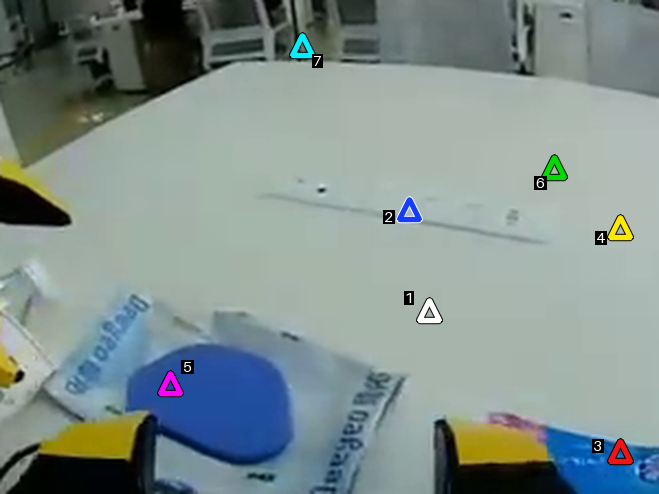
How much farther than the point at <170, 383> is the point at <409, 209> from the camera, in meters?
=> about 0.176 m
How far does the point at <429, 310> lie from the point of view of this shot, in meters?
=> about 0.333 m
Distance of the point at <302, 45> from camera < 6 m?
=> yes
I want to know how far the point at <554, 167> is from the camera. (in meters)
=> about 0.505 m
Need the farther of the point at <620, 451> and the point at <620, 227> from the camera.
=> the point at <620, 227>
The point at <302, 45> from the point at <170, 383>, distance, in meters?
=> about 3.647 m
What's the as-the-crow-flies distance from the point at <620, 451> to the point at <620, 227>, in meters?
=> about 0.261 m
